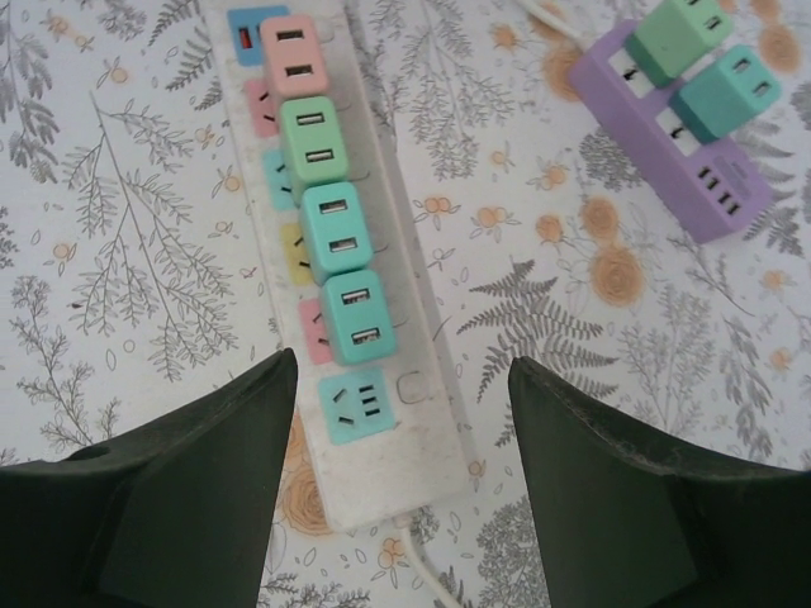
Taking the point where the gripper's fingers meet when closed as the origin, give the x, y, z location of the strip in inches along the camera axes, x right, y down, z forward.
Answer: (0.4, 2.2, 4.5)
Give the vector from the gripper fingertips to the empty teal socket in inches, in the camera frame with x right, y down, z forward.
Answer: (-1.0, 1.4, 4.3)
